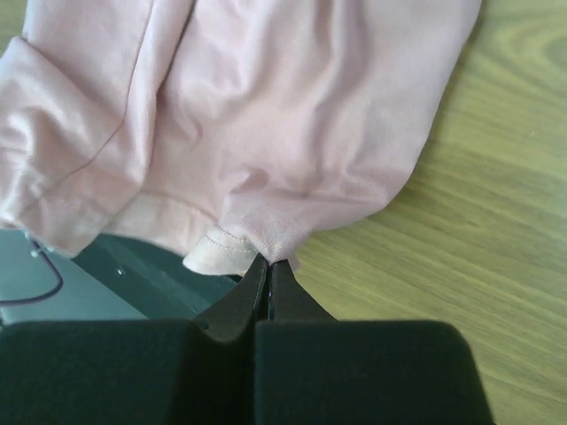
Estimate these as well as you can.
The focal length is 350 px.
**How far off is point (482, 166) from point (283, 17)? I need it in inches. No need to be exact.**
4 inches

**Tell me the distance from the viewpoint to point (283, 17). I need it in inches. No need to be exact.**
6 inches

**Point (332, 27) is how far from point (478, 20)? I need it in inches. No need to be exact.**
2 inches

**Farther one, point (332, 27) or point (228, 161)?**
point (228, 161)

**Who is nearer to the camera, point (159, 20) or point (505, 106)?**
point (505, 106)

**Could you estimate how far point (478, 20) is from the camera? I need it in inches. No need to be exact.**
5 inches

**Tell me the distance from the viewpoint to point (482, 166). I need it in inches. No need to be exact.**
6 inches

